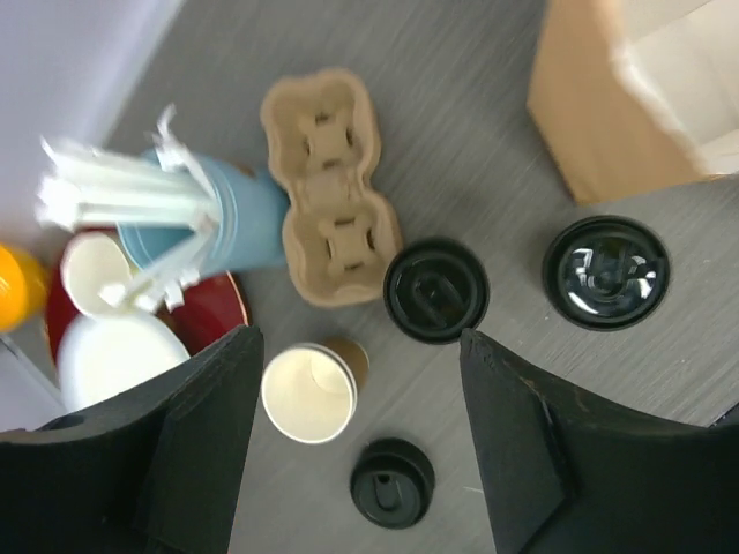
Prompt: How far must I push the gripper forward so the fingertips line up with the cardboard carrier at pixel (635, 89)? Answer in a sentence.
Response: Along the gripper's pointing direction, the cardboard carrier at pixel (635, 89) lies ahead of the fingertips by 8.6 centimeters.

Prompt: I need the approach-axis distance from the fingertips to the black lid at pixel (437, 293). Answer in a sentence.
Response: The fingertips would draw level with the black lid at pixel (437, 293) after a forward move of 14.5 centimeters.

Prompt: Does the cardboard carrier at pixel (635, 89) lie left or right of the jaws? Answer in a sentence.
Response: Compared with the jaws, the cardboard carrier at pixel (635, 89) is off to the right.

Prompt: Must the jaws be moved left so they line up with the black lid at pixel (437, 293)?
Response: nope

